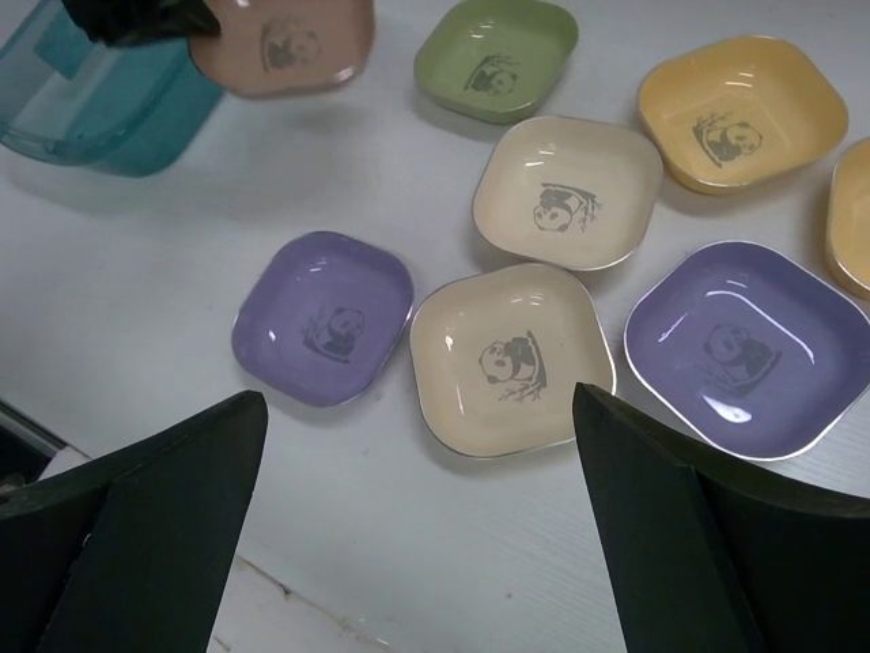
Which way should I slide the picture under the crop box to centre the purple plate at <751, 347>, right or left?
left
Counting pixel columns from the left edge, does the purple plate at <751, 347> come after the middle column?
yes
